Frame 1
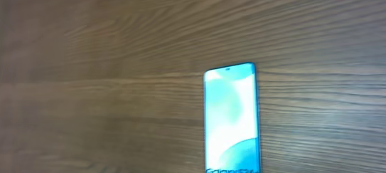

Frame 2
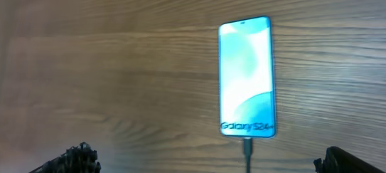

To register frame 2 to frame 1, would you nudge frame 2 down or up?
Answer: down
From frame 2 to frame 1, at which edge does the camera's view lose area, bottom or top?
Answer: bottom
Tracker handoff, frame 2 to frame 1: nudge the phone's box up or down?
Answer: down
